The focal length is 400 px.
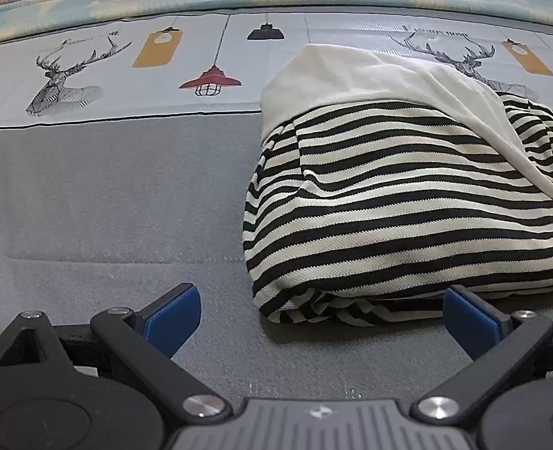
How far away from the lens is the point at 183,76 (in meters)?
0.504

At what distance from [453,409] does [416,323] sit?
23.1cm

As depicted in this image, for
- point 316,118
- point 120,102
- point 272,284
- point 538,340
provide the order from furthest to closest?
point 120,102
point 316,118
point 272,284
point 538,340

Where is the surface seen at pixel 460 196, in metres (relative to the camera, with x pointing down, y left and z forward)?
(-0.020, -0.132, 0.272)

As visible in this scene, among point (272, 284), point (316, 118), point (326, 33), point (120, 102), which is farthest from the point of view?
point (326, 33)

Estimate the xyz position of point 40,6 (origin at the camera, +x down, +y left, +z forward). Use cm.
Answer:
(-50.4, 59.1, 75.2)

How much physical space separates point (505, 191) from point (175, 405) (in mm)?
305

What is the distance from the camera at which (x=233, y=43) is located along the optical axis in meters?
0.558

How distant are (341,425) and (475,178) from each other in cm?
28.0

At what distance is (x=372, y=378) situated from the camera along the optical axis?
0.254 metres

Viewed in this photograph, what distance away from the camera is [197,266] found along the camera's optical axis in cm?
31.7

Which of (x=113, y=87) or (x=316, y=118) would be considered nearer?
(x=316, y=118)

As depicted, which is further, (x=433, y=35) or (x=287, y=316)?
(x=433, y=35)

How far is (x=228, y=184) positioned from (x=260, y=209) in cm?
8.2

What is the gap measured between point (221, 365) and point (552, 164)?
13.82 inches

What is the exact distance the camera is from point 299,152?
1.024 feet

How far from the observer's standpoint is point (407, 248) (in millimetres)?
256

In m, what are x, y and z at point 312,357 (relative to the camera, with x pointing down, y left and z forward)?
(0.090, -0.023, 0.266)

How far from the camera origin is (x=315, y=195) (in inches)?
11.11

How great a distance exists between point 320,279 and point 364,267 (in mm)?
29

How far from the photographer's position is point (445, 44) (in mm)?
567

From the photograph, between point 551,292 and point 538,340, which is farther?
point 551,292

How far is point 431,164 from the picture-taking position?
290 mm
